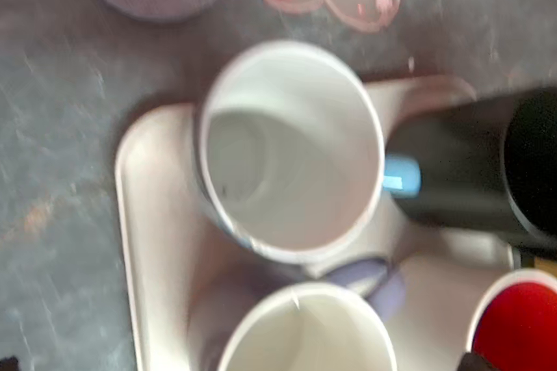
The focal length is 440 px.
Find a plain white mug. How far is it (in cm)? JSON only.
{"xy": [314, 173], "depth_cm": 22.4}
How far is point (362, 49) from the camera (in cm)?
31.6
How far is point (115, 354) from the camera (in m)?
0.25
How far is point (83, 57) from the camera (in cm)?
26.0
